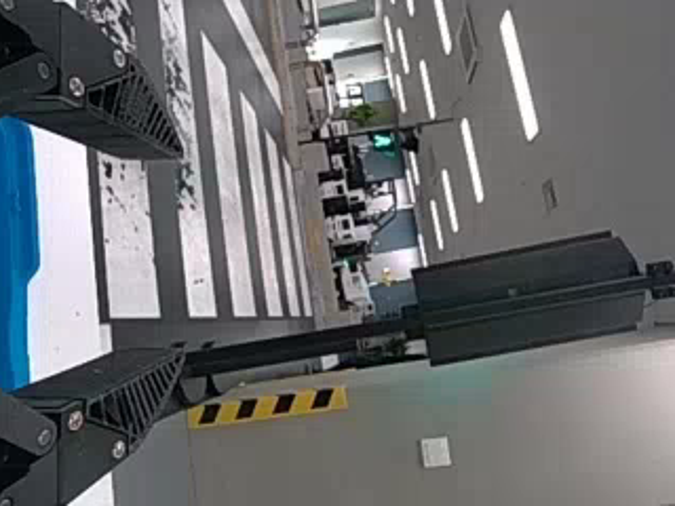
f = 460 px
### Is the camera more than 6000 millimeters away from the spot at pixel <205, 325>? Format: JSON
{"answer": false}

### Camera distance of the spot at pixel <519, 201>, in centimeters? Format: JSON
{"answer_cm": 497.2}

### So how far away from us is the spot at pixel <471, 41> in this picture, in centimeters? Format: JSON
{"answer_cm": 559.6}

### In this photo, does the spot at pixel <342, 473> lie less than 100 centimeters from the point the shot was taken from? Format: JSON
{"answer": false}

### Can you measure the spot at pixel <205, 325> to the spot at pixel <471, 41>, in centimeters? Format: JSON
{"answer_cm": 486.5}

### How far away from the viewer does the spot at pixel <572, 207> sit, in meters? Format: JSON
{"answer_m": 3.724}

